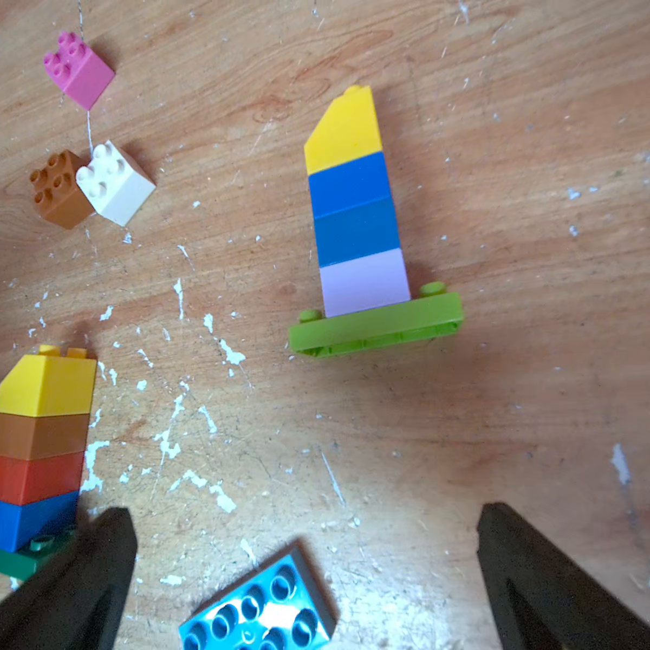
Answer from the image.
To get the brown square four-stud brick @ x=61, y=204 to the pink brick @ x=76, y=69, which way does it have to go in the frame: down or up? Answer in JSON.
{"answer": "up"}
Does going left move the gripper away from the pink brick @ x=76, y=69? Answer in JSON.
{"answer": false}
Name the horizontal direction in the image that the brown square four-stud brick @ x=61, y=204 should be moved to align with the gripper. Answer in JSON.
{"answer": "right"}
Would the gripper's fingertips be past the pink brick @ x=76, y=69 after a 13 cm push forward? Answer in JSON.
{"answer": false}
